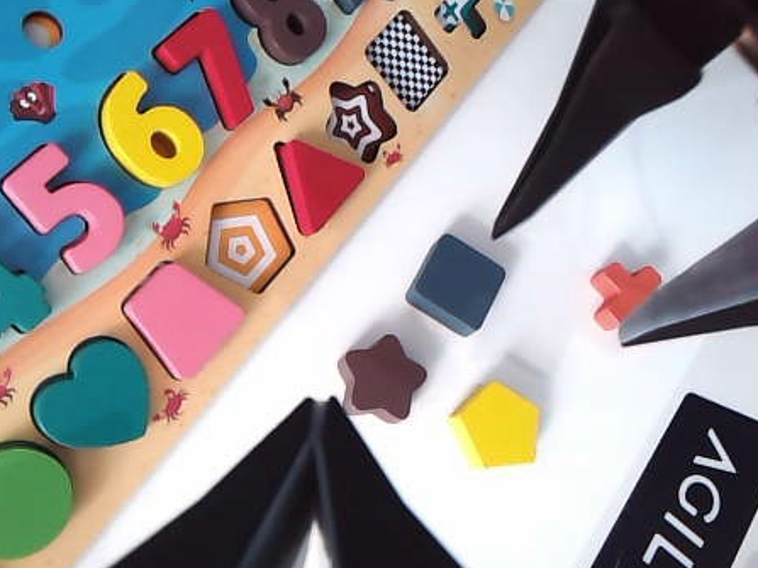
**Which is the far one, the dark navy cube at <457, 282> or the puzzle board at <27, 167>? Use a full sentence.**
Between the dark navy cube at <457, 282> and the puzzle board at <27, 167>, the one lying at greater depth is the dark navy cube.

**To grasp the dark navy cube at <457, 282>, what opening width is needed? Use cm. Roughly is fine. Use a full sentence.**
The dark navy cube at <457, 282> has a width of 3 cm.

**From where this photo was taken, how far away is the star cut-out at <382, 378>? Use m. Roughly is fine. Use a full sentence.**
The star cut-out at <382, 378> appears at a camera distance of 0.29 m.

